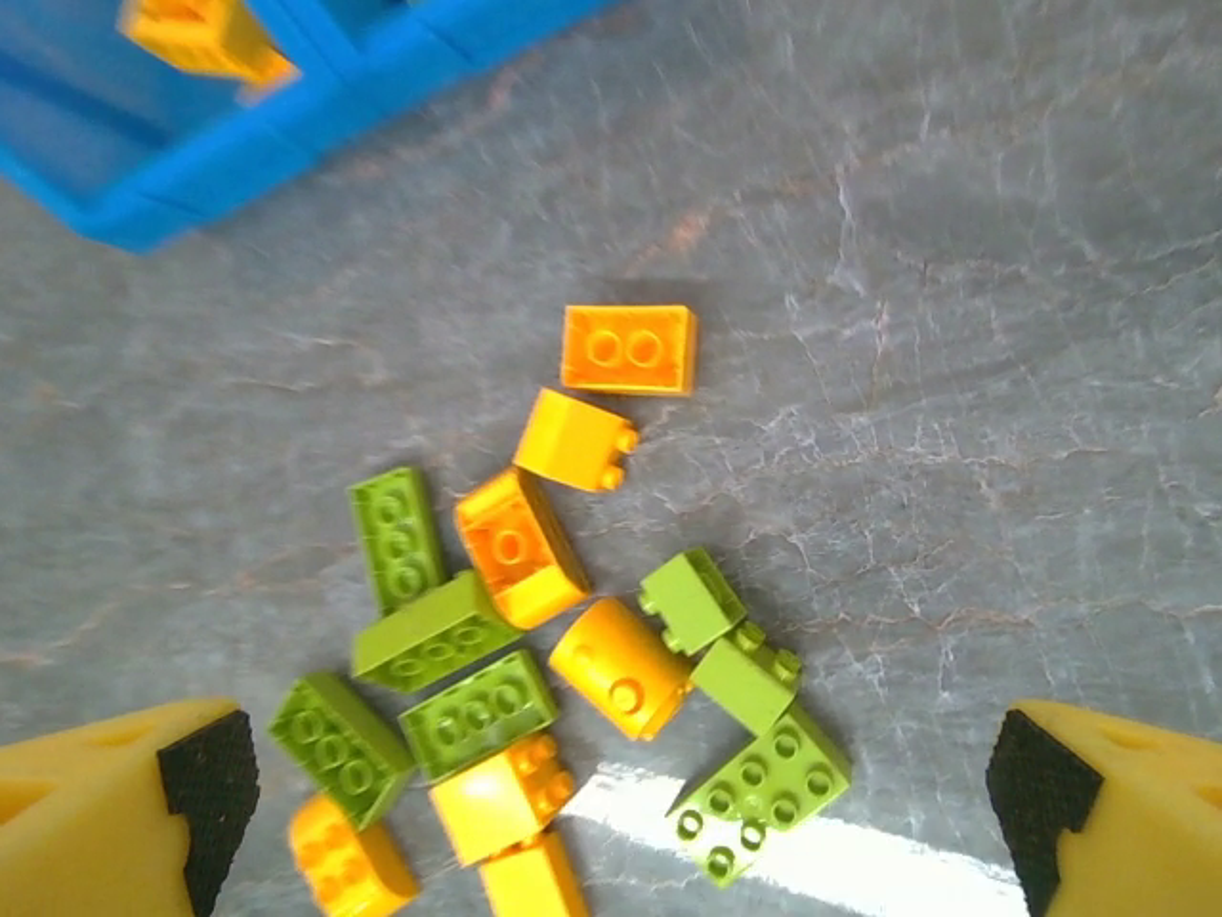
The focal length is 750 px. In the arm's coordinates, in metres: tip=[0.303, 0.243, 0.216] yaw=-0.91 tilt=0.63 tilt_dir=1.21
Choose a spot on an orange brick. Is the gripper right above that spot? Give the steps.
Orange brick: pixel (503, 801)
Going straight down, the gripper lands at: (808, 581)
Offset right in the picture ≈ -0.110 m
Offset up in the picture ≈ -0.083 m
Picture right, in the arm's axes = (cos(yaw), sin(yaw)) = (cos(-0.91), sin(-0.91)) = (0.614, -0.790)
Picture up, in the arm's axes = (-sin(yaw), cos(yaw)) = (0.790, 0.614)
Move = offset right · picture right + offset up · picture up = -0.110 · (0.614, -0.790) + (-0.083) · (0.790, 0.614) = (-0.133, 0.036) m
Target = tip + move = (0.303, 0.243) + (-0.133, 0.036) = (0.170, 0.279) m
Distance to move = √((-0.133)² + 0.036²) = 0.138 m
Lined up (within 0.02 m)? 0.138 ≥ 0.02, so no
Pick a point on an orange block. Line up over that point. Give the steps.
Orange block: pixel (617, 663)
Going straight down, the gripper lands at: (808, 581)
Offset right in the picture ≈ -0.066 m
Offset up in the picture ≈ -0.029 m
Picture right, in the arm's axes = (cos(yaw), sin(yaw)) = (cos(-0.91), sin(-0.91)) = (0.614, -0.790)
Picture up, in the arm's axes = (-sin(yaw), cos(yaw)) = (0.790, 0.614)
Move = offset right · picture right + offset up · picture up = -0.066 · (0.614, -0.790) + (-0.029) · (0.790, 0.614) = (-0.063, 0.034) m
Target = tip + move = (0.303, 0.243) + (-0.063, 0.034) = (0.240, 0.277) m
Distance to move = √((-0.063)² + 0.034²) = 0.072 m
Already lined up (within 0.02 m)? 0.072 ≥ 0.02, so no
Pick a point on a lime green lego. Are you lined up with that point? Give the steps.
Lime green lego: pixel (340, 744)
Going straight down, the gripper lands at: (808, 581)
Offset right in the picture ≈ -0.193 m
Offset up in the picture ≈ -0.073 m
Picture right, in the arm's axes = (cos(yaw), sin(yaw)) = (cos(-0.91), sin(-0.91)) = (0.614, -0.790)
Picture up, in the arm's axes = (-sin(yaw), cos(yaw)) = (0.790, 0.614)
Move = offset right · picture right + offset up · picture up = -0.193 · (0.614, -0.790) + (-0.073) · (0.790, 0.614) = (-0.176, 0.108) m
Target = tip + move = (0.303, 0.243) + (-0.176, 0.108) = (0.127, 0.351) m
Distance to move = √((-0.176)² + 0.108²) = 0.206 m
Lined up (within 0.02 m)? 0.206 ≥ 0.02, so no
